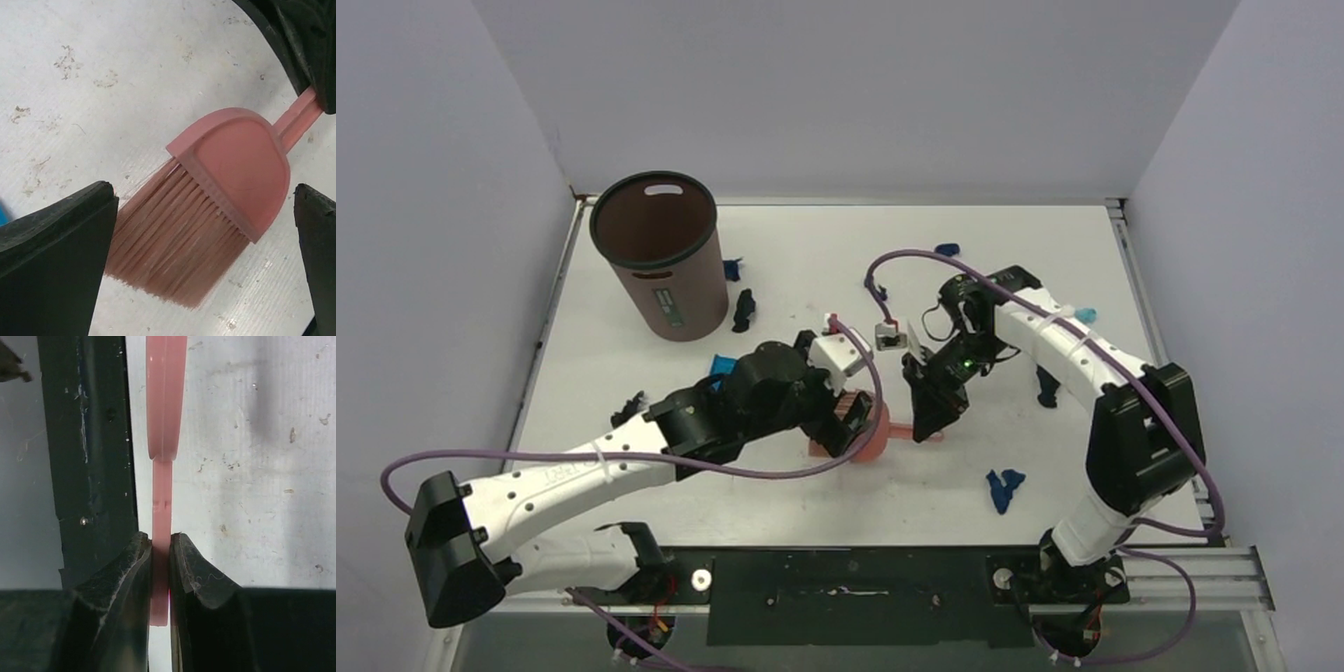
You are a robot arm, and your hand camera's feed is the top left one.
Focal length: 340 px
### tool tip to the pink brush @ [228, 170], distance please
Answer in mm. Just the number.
31

